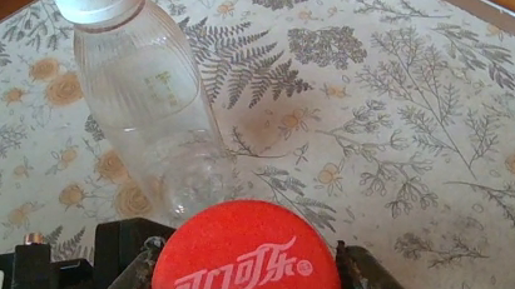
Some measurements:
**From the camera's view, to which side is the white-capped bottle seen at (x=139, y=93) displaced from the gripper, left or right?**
left

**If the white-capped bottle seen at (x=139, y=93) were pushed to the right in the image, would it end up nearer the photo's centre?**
yes

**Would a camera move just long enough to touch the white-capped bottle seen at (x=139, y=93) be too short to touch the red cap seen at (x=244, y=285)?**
no

